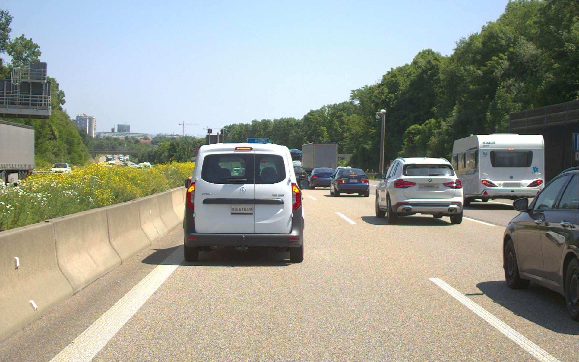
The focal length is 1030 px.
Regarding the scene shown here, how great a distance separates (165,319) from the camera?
9921 millimetres

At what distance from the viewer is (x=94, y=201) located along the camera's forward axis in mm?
16649

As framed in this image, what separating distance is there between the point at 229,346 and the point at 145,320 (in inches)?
63.8

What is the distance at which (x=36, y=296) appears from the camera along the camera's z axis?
32.0 ft

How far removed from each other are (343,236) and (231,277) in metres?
8.04

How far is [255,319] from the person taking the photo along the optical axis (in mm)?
10012

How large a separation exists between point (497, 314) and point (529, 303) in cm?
109

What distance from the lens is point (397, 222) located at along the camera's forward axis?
26247 mm

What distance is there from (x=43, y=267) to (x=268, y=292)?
285cm

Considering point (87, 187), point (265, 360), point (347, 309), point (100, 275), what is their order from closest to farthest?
point (265, 360) < point (347, 309) < point (100, 275) < point (87, 187)

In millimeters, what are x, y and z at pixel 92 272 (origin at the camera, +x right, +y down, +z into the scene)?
(-2331, 1132, 12363)

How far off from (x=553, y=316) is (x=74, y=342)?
4779 mm

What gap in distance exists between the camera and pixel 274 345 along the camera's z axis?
8601 mm

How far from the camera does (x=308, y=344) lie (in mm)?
8575

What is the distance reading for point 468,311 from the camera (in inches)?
425

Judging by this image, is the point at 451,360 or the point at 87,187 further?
the point at 87,187

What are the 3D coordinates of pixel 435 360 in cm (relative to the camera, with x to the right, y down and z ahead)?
(114, 140, 799)

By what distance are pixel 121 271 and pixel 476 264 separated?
5401 mm

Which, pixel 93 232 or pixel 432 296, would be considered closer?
pixel 432 296

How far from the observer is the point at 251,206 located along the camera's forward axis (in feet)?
47.4

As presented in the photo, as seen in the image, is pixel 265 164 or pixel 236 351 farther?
pixel 265 164

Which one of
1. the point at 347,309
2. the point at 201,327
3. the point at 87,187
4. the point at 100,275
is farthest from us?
the point at 87,187

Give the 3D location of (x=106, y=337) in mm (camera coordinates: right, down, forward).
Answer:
(-1557, 1364, 8869)
